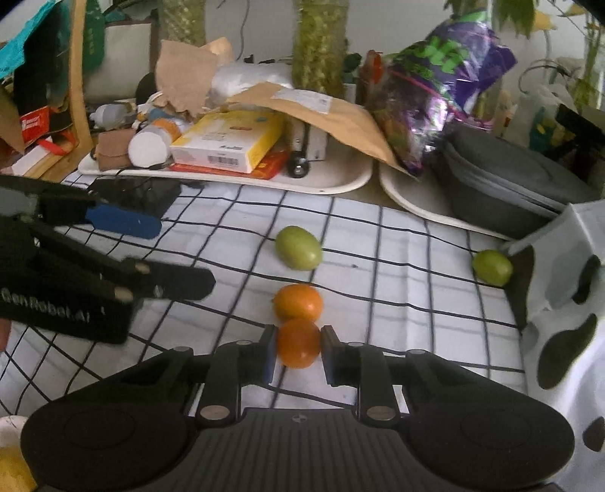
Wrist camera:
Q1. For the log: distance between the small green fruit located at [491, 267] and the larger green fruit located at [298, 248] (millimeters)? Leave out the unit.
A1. 163

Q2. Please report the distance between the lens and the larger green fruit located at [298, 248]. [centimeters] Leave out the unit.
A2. 20

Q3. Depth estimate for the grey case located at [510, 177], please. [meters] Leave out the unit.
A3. 0.19

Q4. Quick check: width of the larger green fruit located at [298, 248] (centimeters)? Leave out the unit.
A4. 4

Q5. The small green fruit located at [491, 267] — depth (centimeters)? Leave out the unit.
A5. 20

